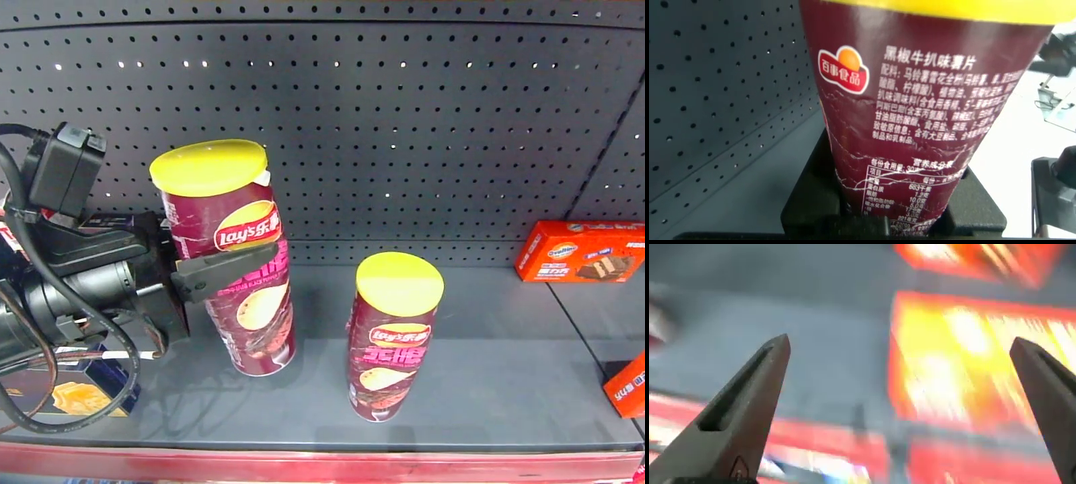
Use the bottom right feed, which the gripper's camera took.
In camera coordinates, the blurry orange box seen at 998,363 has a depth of 233mm.
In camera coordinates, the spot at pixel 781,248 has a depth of 444mm.
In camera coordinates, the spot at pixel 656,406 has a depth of 312mm.
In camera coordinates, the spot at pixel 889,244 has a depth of 445mm.
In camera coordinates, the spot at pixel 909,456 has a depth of 272mm.
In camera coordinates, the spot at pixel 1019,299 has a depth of 385mm.
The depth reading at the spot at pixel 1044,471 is 251mm.
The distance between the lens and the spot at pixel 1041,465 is 253mm.
